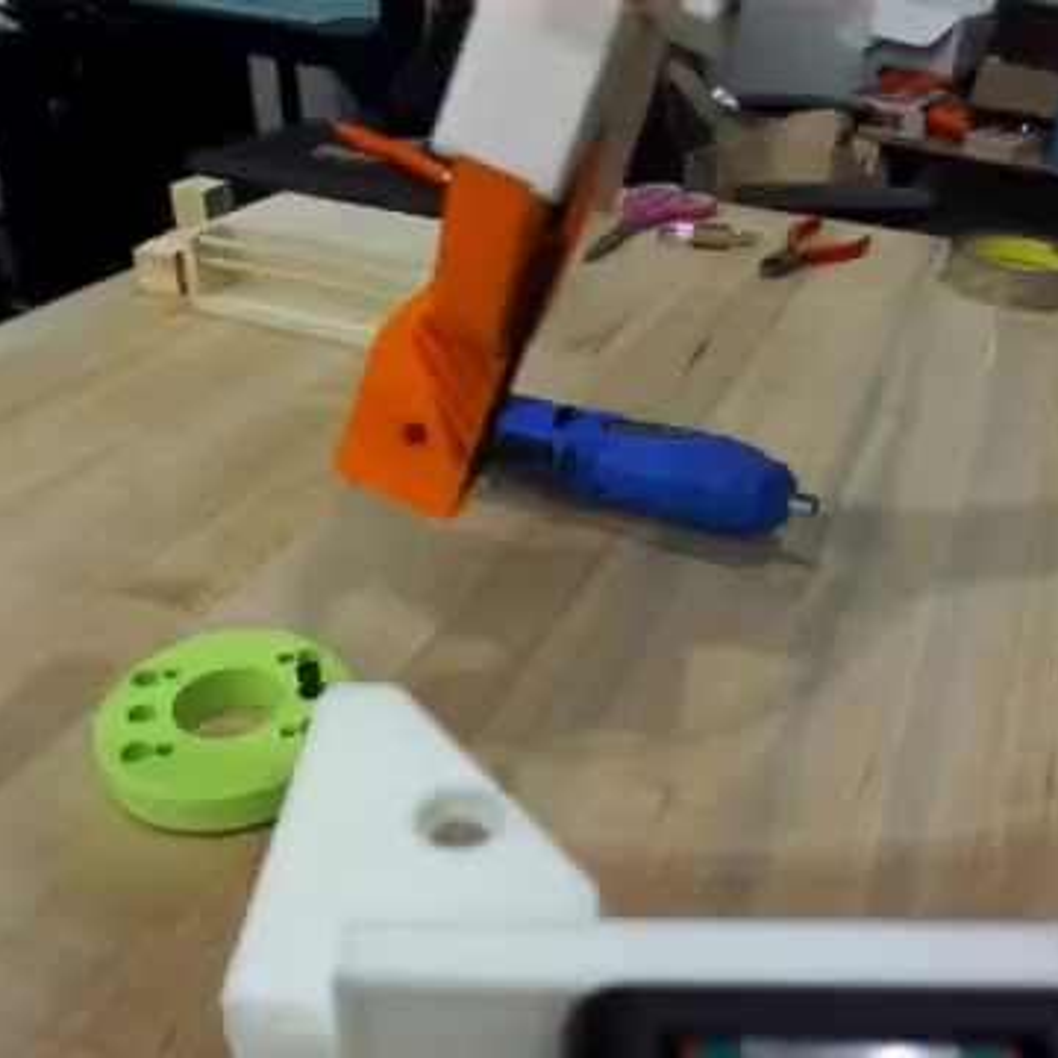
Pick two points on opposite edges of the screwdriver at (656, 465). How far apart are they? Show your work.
Physical span: about 4.3 cm
Edges: (646, 516), (664, 427)
Span in pixels = sqrt((664 - 646)^2 + (516 - 427)^2) = 91 px
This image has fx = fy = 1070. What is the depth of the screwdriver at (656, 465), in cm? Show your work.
Depth = focal length * physical span / span in pixels = 1070 * 4.3 / 91 = 50.6 cm
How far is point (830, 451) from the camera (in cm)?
59.4
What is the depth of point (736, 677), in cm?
43.1
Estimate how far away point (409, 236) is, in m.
0.709
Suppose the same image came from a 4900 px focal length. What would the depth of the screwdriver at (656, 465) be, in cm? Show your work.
Depth = focal length * physical span / span in pixels = 4900 * 4.3 / 91 = 231.5 cm
